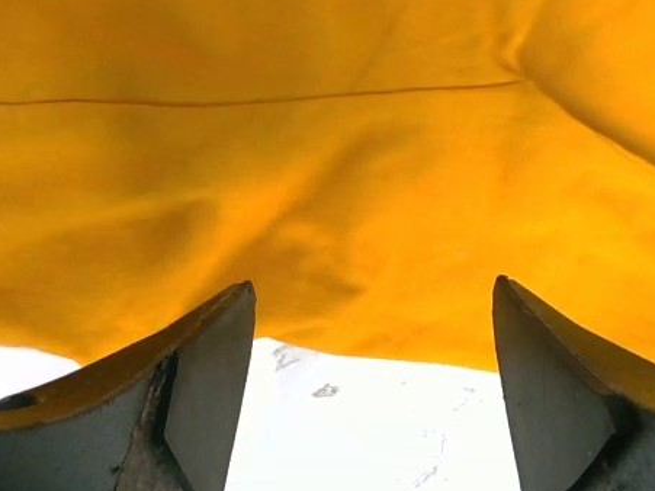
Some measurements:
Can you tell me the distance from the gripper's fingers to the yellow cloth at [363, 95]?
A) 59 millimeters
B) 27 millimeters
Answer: A
